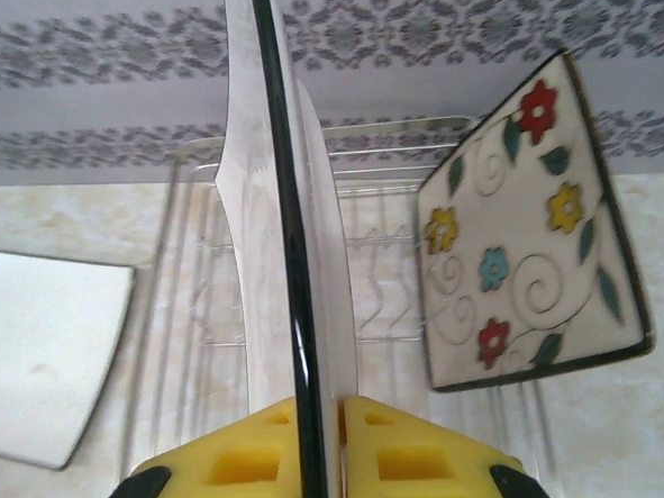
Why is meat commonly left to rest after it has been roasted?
Resting allows the meat to retain more of its juices when it is carved.

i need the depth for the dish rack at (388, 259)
489 millimetres.

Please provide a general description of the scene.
Yellow gripper fingers hold a white, dark-rimmed plate upright above a metal wire rack. A plate decorated with colourful flowers and swirls stands on the right, while a plain white dish with a dark edge lies on the left. The rack rests on a beige, mottled surface in front of a backdrop with grey ornamental patterns.

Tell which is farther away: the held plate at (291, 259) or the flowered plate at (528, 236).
The flowered plate.

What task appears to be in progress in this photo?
A gripper appears to be placing a plate into a wire rack or removing one from it.

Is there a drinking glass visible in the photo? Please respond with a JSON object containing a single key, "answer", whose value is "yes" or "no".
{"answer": "no"}

